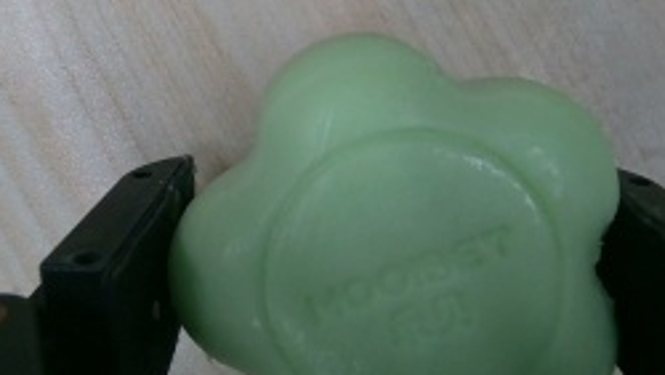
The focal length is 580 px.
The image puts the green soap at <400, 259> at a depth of 6.3 centimeters.
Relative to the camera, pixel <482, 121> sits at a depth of 6.5 centimeters.
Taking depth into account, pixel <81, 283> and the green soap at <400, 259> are 3.5 centimeters apart.
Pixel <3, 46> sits 10.3 centimeters from the camera.
